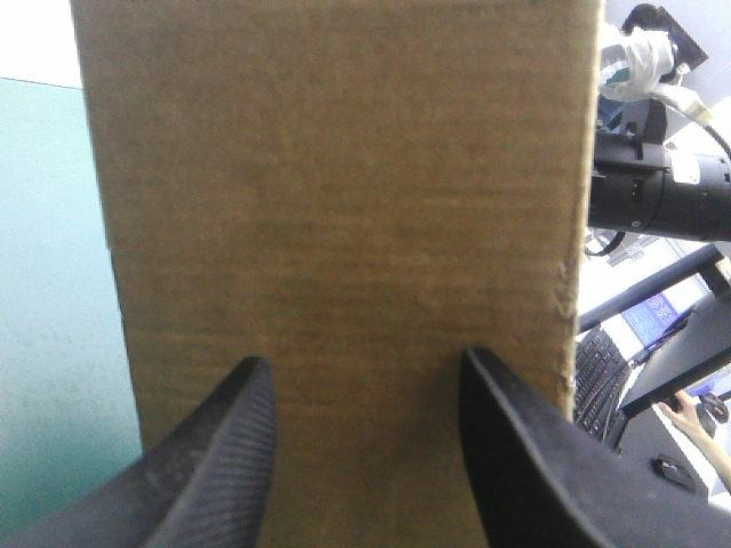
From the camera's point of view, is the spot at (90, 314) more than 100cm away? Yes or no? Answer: No
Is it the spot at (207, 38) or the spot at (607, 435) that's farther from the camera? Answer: spot at (607, 435)
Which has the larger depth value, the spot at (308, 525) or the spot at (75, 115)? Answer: spot at (75, 115)
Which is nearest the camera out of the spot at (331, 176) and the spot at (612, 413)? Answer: spot at (331, 176)
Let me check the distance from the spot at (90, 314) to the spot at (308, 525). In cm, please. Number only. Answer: 38.0
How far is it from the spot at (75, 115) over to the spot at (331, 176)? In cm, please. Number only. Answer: 54.6
